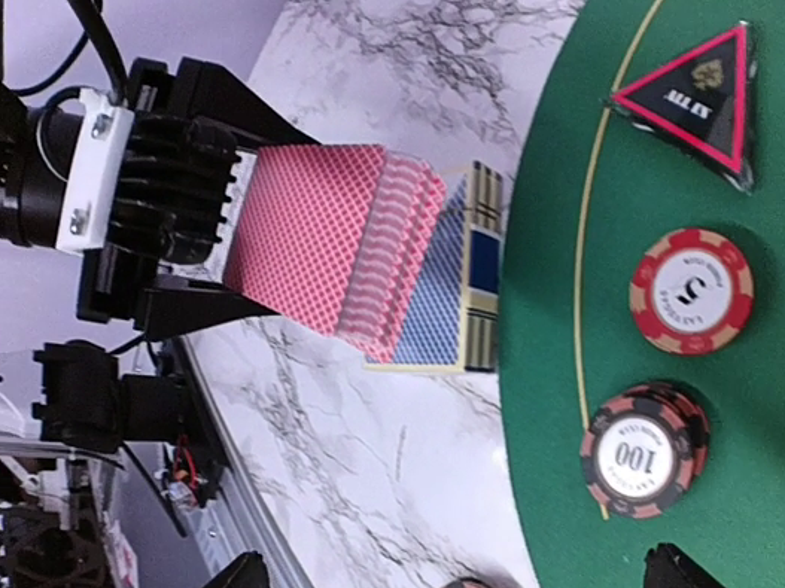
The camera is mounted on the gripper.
To extend this photo's scene beyond the gripper, continuing away from the chip located at (693,282), should I add canvas on the left or right edge?
left
The chip located at (693,282) would fall on which page of a book spread, left or right, if the image is printed as-is?
right
